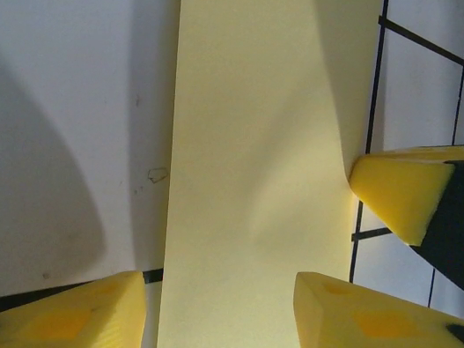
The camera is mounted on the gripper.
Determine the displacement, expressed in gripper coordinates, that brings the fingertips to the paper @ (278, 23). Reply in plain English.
In the gripper's own frame, the offset from the fingertips to the paper @ (278, 23) is 0.021 metres to the right, 0.062 metres up and 0.059 metres forward.
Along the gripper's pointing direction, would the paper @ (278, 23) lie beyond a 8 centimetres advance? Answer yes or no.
No.
